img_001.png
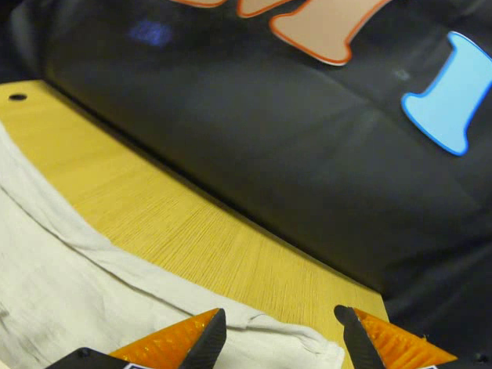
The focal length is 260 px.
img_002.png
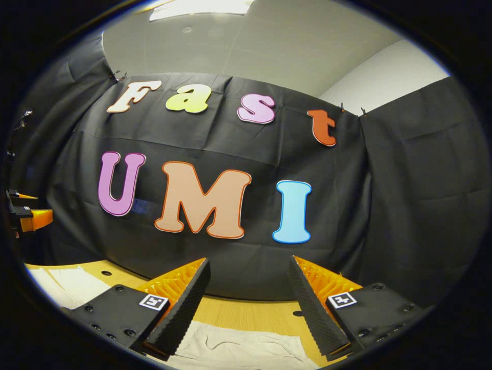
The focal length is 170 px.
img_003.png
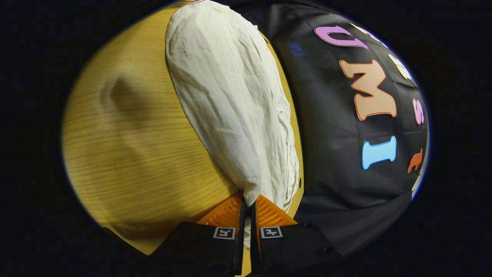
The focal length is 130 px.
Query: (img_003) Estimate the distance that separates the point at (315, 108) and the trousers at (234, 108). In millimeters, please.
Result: 642
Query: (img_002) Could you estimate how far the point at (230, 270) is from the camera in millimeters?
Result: 606
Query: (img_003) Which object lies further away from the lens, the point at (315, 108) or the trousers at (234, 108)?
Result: point at (315, 108)
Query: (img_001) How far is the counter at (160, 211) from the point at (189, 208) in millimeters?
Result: 68
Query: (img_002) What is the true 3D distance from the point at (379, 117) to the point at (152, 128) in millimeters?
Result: 1472
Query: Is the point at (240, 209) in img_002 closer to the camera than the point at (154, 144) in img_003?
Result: No.
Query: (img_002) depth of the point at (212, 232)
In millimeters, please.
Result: 612
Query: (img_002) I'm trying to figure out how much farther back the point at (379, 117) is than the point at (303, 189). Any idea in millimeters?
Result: 114
